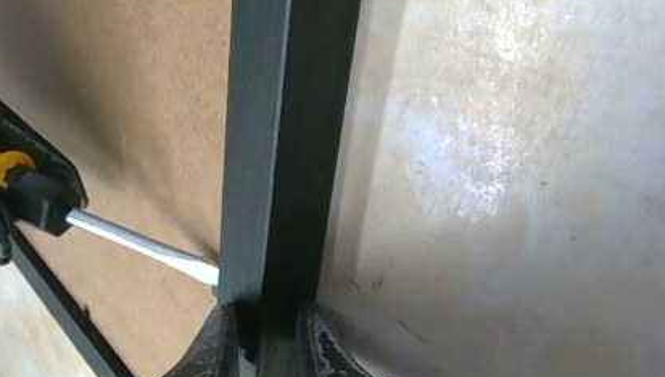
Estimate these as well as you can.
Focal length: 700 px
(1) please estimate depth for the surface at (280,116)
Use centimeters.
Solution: roughly 11.8 cm
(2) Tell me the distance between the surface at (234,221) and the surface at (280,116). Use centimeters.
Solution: roughly 2.9 cm
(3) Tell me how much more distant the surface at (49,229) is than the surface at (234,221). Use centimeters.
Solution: roughly 2.9 cm
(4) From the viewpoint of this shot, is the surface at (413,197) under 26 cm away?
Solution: yes
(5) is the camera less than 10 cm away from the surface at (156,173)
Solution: no
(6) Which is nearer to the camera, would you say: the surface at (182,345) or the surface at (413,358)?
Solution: the surface at (413,358)
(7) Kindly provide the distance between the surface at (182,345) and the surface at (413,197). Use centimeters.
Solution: roughly 9.9 cm
